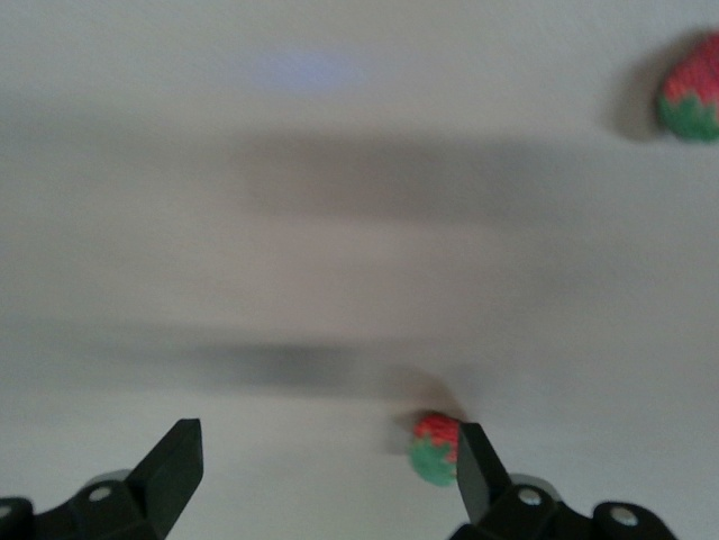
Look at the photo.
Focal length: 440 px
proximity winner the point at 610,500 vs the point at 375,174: point at 375,174
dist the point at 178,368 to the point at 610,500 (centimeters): 26.7
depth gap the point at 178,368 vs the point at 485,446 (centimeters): 7.1
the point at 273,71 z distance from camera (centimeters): 15.0
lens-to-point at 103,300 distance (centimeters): 18.1
